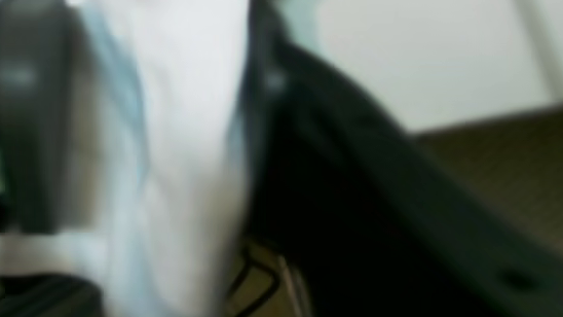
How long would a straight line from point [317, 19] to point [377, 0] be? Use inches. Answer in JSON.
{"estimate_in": 0.4}

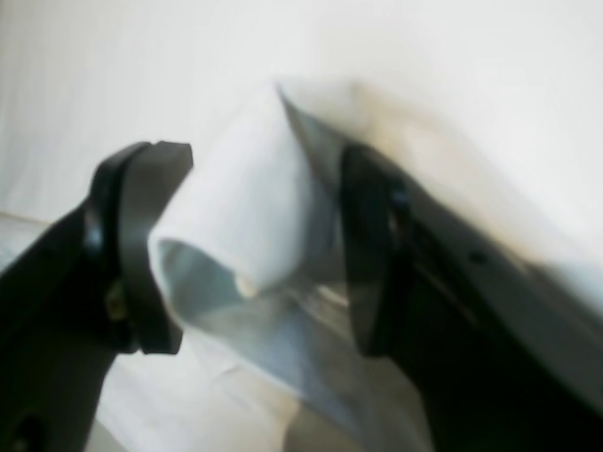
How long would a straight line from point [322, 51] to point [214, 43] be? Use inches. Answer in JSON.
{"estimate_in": 2.7}

